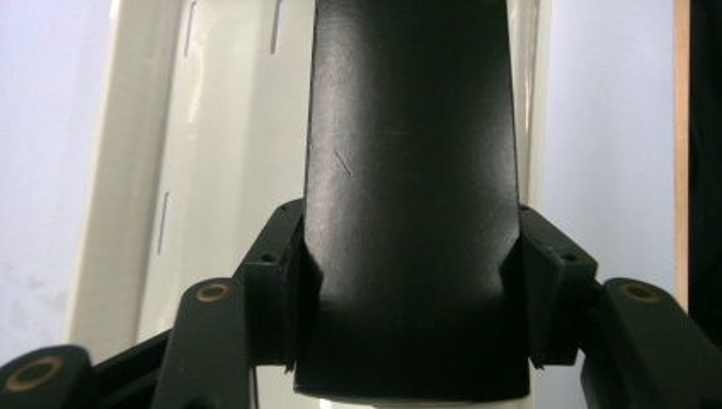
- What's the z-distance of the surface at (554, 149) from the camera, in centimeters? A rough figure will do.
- 17 centimeters.
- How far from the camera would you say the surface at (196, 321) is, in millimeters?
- 61 millimeters.
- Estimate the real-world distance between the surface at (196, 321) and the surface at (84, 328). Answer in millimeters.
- 163 millimeters.
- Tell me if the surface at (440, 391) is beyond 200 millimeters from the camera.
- Nope.
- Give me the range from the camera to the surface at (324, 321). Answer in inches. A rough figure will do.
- 3 inches.
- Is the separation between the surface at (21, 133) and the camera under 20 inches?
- Yep.
